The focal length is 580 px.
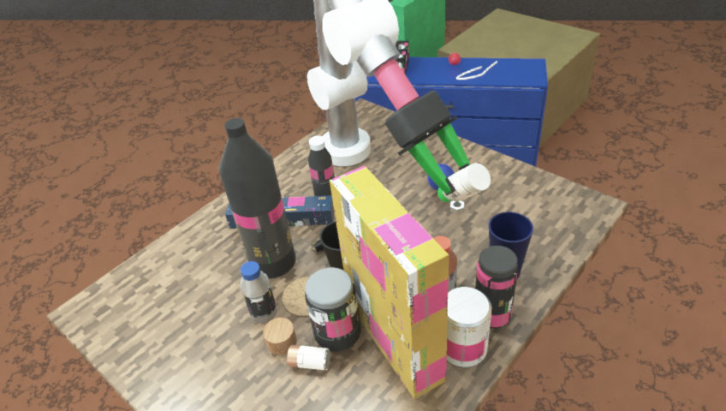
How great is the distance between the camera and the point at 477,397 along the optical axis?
0.85 m

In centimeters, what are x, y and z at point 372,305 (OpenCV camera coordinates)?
(1.5, 14.8, 85.7)

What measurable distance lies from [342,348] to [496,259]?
28.2cm

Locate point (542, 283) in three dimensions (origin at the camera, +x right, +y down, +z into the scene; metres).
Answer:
(0.309, 0.135, 0.993)

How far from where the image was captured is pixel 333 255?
0.99m

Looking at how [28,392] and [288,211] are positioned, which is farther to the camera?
[28,392]

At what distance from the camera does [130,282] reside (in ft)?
3.53

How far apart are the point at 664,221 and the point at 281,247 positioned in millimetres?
1784

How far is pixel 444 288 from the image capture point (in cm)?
72.1

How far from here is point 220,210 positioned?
1.21 metres

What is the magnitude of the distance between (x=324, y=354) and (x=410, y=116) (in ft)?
1.30

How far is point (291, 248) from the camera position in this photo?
1.05 m

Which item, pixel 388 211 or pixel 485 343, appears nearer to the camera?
pixel 388 211

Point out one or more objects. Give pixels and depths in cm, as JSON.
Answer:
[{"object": "battery", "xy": [308, 357], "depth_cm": 88.8}, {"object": "jar", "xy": [497, 282], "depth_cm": 85.1}, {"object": "bottle", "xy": [256, 201], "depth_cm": 93.0}]

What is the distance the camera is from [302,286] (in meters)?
1.03

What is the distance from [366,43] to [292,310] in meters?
0.46

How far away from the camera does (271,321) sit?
0.94 m

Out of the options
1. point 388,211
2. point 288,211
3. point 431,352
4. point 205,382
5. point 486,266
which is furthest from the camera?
point 288,211
